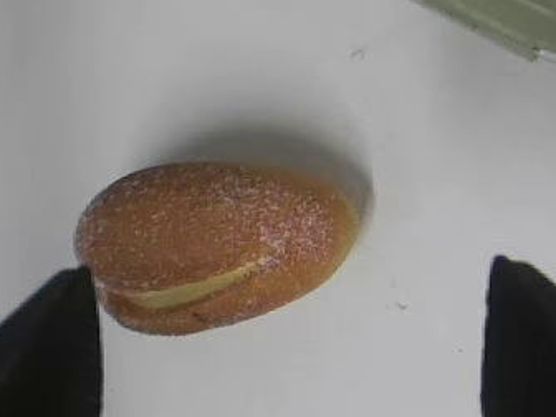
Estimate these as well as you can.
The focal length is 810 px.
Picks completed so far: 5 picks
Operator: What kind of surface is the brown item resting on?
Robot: A plain white surface
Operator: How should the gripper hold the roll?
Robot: Gently, so it isn't squashed
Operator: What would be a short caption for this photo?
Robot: Split bread roll on a white surface
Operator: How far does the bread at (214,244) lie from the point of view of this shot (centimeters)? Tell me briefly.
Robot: From the viewpoint of this photo, the bread at (214,244) is 27.7 cm away.
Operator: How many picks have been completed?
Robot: 5 picks
